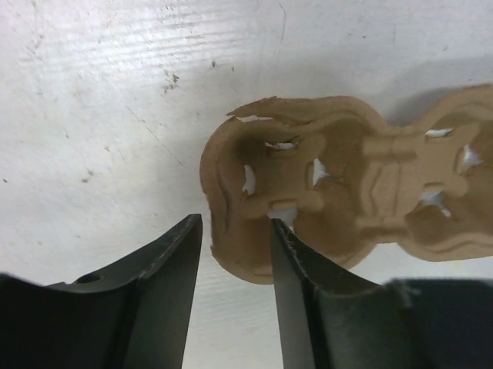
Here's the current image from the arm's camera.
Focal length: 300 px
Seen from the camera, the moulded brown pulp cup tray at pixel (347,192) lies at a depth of 18cm.
